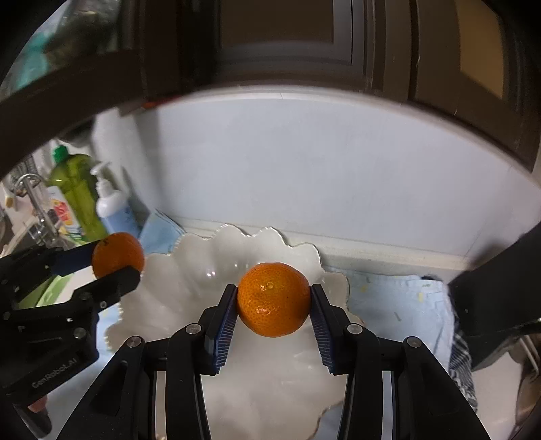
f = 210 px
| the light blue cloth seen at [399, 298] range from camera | 255 millimetres. |
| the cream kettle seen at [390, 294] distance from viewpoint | Not in this picture. |
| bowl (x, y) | [190, 267] |
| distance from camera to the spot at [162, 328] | 225 millimetres. |
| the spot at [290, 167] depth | 236 millimetres. |
